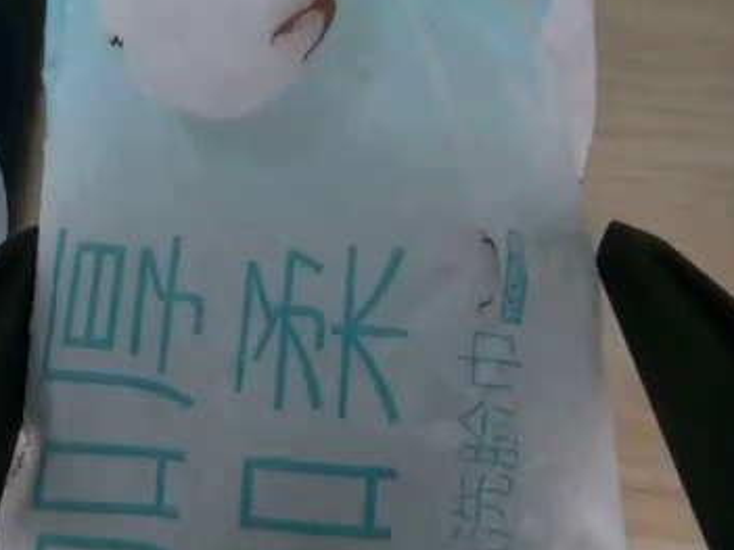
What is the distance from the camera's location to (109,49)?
0.358ft

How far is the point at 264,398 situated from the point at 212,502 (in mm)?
16

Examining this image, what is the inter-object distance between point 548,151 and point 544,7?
0.028m

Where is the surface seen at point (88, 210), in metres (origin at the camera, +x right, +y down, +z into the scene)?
(-0.043, -0.010, 0.102)

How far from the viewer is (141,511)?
0.304 feet

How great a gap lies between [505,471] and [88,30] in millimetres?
96

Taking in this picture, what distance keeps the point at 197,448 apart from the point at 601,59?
154 mm

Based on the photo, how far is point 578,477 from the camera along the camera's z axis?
10.6 centimetres

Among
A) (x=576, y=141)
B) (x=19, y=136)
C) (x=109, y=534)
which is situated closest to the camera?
(x=109, y=534)

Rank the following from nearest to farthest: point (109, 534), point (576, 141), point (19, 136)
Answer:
point (109, 534) < point (576, 141) < point (19, 136)

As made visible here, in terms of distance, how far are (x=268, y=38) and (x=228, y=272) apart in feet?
0.128

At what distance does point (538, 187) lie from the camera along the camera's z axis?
0.111m

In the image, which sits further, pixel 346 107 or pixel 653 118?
pixel 653 118

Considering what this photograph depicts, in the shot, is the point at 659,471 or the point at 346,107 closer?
the point at 346,107

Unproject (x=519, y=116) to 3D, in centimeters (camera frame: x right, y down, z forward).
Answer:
(2.4, -2.5, 11.3)

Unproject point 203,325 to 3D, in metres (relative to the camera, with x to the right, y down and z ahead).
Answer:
(-0.024, 0.007, 0.098)

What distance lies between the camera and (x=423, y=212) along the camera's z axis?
0.105 meters

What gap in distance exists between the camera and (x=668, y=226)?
18.3 cm

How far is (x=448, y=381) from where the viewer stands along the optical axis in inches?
3.94

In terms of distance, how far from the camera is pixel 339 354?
9.9 cm

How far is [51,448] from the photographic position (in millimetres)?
93

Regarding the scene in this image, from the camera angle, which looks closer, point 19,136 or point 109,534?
point 109,534

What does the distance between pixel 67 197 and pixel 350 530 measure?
6.5 centimetres
